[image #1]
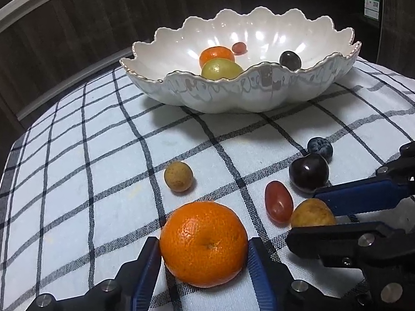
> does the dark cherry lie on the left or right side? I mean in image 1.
right
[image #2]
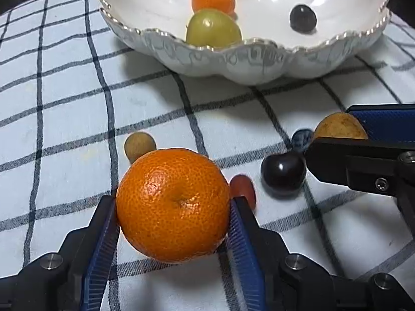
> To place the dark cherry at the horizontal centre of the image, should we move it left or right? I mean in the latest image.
left
